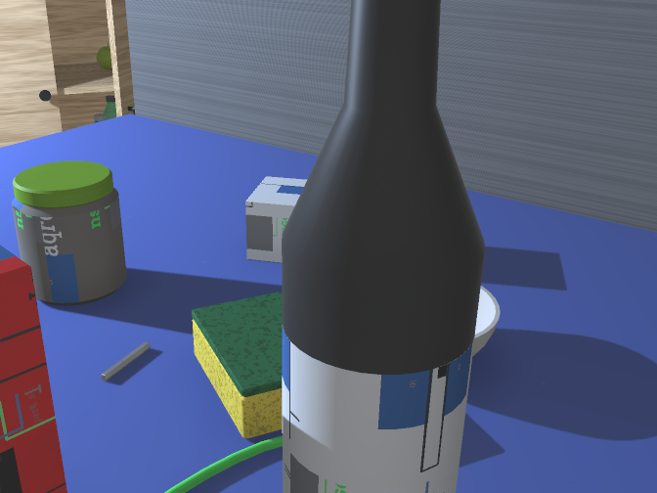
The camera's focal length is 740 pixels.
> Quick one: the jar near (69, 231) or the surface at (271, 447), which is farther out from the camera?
The jar near (69, 231)
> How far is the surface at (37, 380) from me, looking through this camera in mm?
328 millimetres
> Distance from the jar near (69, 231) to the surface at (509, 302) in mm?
363 millimetres
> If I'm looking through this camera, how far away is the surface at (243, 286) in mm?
640 millimetres
